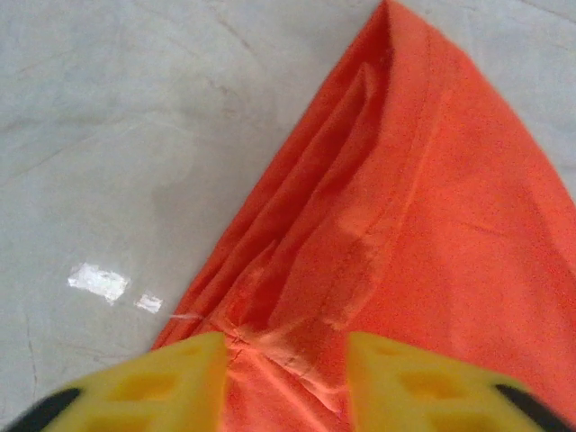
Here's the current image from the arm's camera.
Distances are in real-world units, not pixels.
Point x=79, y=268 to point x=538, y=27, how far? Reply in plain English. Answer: My estimate is 0.173 m.
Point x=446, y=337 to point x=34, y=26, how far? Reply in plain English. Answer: My estimate is 0.172 m.
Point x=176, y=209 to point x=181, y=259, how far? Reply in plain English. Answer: My estimate is 0.018 m.
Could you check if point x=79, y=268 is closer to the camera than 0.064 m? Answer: no
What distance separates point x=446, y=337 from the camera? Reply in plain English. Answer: About 0.138 m from the camera.
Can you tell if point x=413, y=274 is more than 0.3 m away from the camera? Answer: no
